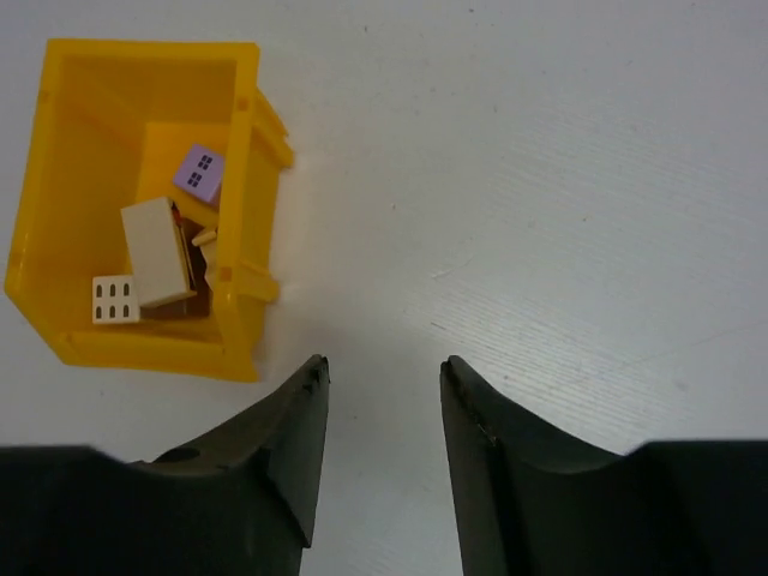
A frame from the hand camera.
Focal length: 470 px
How far ahead along the tool axis is the purple cube at (198, 177) from the TCP? Answer: 172 millimeters
How far ahead along the tool axis is the yellow bin at (124, 107) from the TCP? Answer: 208 millimeters
Which way, and how far, should the hand shift sideways to be centered on the purple cube at (198, 177)? Answer: left 118 millimeters
how much to nudge the hand left or right for the yellow bin at (124, 107) Answer: left 167 millimeters
